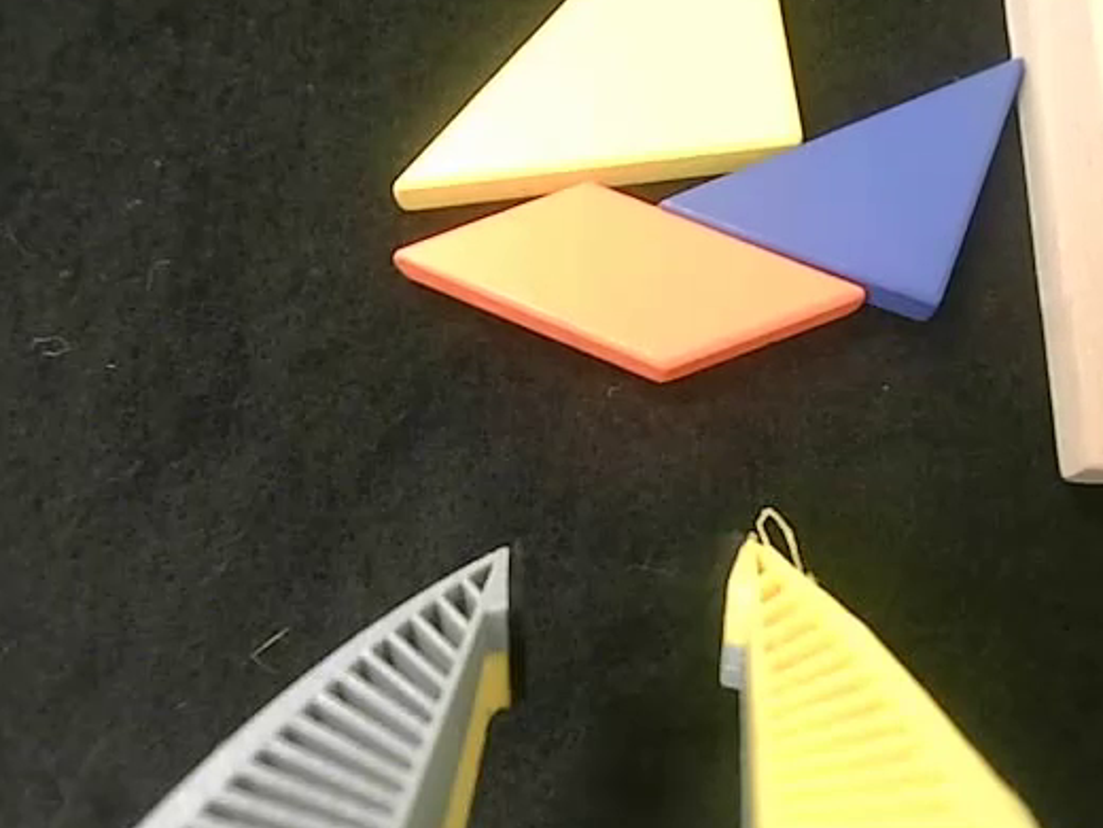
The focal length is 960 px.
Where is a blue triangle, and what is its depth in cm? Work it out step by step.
Pixel: (870, 200)
Edge pixels: (840, 130), (916, 317)
Apparent size = √((916 − 840)² + (317 − 130)²) = 202 px
Real size ≈ 3.5 cm
Distance from the camera = focal length × real size / apparent size = 960 × 3.5 / 202 = 16.6 cm
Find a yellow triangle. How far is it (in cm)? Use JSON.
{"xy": [658, 73], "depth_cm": 16.4}
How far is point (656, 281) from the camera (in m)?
0.153
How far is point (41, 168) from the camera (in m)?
0.173
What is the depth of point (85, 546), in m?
0.155
